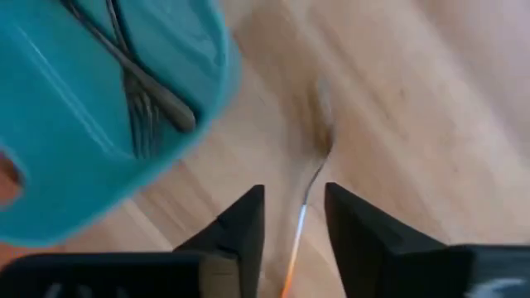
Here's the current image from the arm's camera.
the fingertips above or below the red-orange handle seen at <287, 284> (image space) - above
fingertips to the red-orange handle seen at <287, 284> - 0.121 m
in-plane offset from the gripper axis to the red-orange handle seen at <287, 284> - right 0.002 m; down 0.108 m
